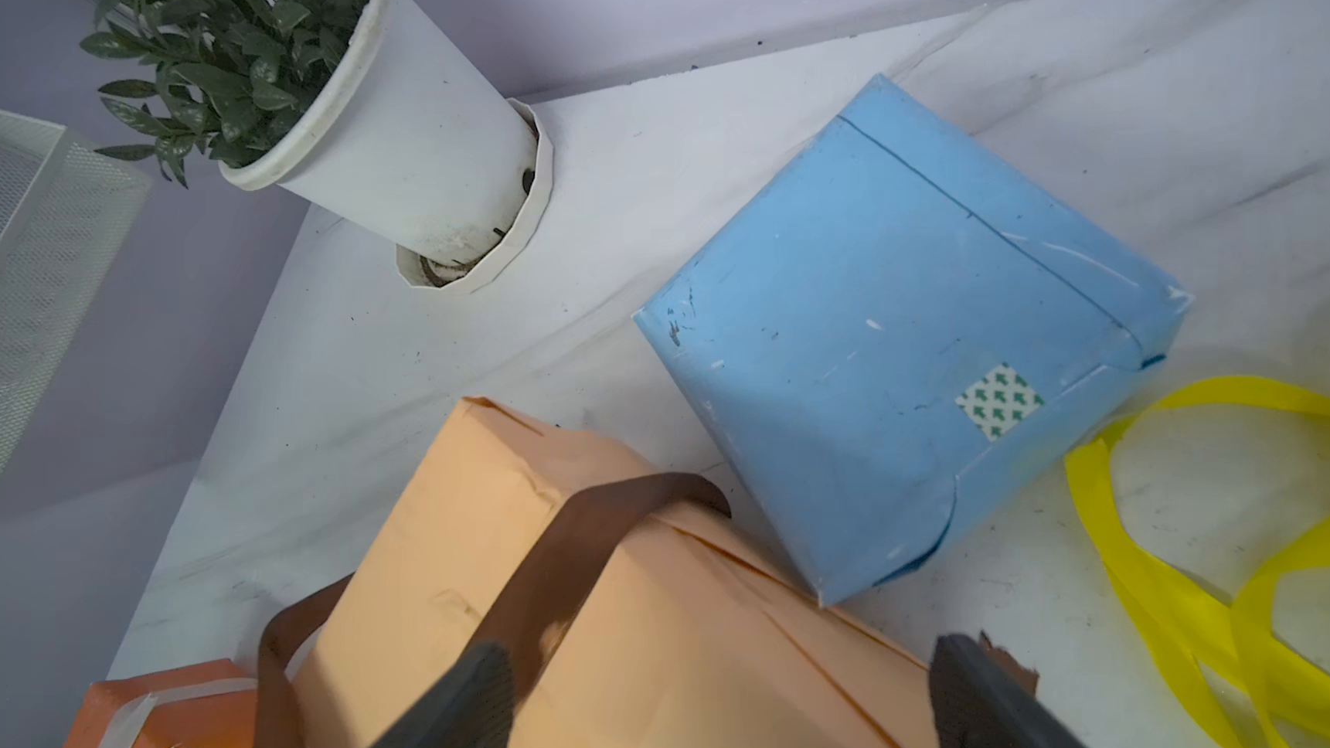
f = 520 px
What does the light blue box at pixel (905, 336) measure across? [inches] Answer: 5.2in
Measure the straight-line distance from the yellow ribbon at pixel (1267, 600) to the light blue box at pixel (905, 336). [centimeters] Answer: 14.2cm
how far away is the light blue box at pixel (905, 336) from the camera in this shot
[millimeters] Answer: 171mm
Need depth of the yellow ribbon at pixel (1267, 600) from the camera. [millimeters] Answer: 169mm
